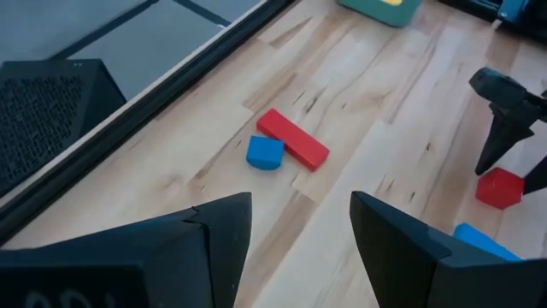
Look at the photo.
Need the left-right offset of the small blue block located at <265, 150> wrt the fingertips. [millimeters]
I'd say 23 millimeters left.
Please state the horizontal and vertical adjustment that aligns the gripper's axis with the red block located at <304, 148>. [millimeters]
Go 22 millimeters right and 45 millimeters down.
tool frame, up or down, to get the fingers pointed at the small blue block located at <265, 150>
The gripper should go down.
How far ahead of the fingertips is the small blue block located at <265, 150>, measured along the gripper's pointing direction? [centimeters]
The small blue block located at <265, 150>: 19.7 centimeters.
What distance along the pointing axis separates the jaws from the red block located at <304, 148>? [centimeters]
Estimated 20.9 centimeters.
